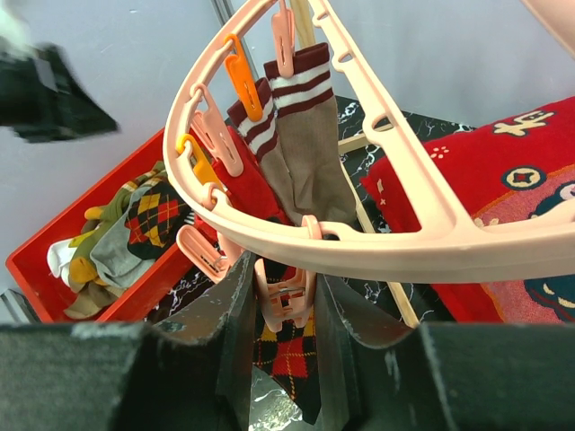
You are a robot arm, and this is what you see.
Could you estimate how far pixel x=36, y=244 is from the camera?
645 millimeters

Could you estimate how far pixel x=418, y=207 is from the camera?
93 millimeters

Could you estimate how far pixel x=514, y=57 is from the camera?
507 millimeters

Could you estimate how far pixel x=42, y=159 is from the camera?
649 millimeters

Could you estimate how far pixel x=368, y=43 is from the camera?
648 millimeters

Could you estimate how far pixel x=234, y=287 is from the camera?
104 millimeters

